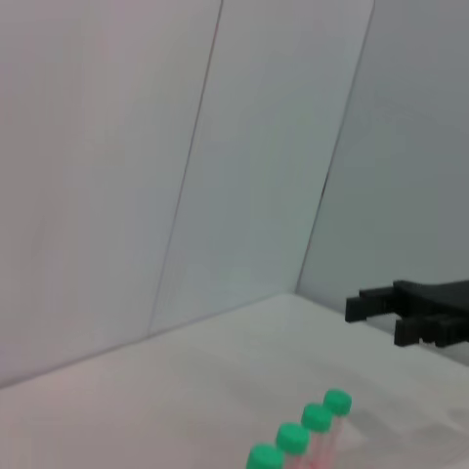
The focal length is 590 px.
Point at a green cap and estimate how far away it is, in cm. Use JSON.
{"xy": [291, 439], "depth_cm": 37.9}
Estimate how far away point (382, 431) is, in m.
0.68
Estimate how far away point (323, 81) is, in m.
0.93
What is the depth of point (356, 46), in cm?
99.5
